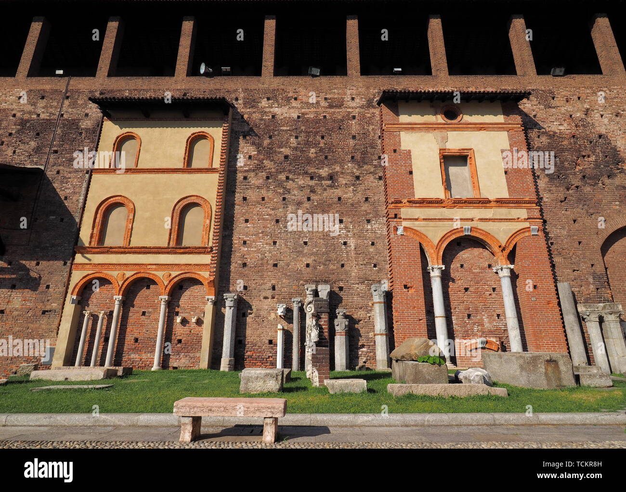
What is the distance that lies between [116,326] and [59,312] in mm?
2516

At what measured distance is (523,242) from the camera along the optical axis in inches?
535

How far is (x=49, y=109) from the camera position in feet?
55.4

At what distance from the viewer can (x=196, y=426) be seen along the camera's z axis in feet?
17.0

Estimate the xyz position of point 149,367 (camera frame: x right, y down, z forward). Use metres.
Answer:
(-6.22, 4.62, 13.17)

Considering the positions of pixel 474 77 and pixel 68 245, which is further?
pixel 474 77

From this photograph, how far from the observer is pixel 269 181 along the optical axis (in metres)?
15.5

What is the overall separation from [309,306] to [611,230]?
12.9 m

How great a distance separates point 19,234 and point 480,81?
22.2 m

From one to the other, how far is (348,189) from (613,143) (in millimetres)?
12187

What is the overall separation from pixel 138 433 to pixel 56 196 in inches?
544

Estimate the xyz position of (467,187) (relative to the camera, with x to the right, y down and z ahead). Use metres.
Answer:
(6.52, -2.45, 14.63)

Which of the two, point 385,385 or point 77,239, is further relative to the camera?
point 77,239

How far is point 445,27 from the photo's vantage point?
1962 cm

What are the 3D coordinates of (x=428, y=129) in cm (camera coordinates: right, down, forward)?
(505, -510, 1522)

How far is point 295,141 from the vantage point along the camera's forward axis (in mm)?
16094

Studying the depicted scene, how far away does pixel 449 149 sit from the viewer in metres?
14.9

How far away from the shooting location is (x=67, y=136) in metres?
16.3

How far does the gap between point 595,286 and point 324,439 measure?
1381 cm

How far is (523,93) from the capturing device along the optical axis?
49.1 ft
